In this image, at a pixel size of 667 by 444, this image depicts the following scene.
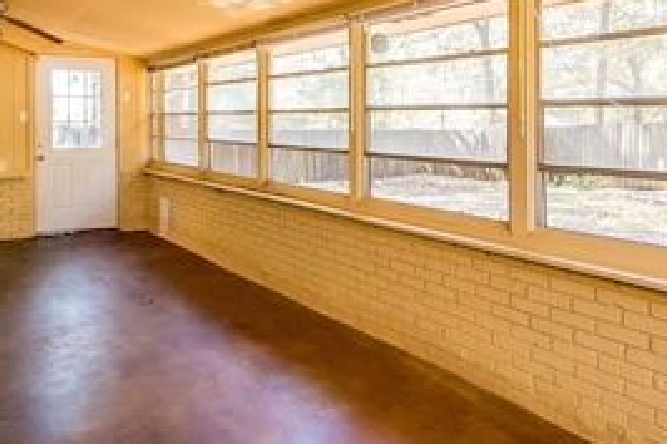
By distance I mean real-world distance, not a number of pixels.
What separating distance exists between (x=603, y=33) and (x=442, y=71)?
0.91 meters

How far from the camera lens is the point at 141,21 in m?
4.52

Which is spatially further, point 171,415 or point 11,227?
point 11,227

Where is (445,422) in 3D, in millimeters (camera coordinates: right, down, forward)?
(477, 849, 2760)

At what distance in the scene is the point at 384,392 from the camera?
9.90 ft

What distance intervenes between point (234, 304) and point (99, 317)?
96 centimetres

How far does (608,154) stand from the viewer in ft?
8.16

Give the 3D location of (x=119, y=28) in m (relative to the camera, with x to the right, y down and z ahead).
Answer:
(-2.08, -1.88, 4.93)

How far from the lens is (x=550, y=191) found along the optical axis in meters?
2.74

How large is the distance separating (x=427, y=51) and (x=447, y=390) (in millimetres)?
1832

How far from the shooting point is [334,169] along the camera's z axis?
13.2ft

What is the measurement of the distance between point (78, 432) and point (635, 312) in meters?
2.39

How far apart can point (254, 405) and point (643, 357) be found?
1.69 m

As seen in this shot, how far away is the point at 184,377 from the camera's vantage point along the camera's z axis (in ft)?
10.2

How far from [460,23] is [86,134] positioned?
504cm

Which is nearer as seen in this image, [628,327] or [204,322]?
[628,327]

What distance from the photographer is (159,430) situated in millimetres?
2614

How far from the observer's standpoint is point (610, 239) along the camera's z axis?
8.23 ft

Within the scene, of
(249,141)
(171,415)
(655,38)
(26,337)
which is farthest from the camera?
(249,141)

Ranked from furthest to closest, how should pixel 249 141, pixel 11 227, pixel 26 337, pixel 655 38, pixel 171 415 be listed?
pixel 11 227, pixel 249 141, pixel 26 337, pixel 171 415, pixel 655 38

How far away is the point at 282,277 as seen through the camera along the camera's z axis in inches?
178

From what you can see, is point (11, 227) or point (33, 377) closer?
point (33, 377)

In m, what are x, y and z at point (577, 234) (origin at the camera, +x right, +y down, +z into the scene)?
(1.07, 0.01, 2.62)
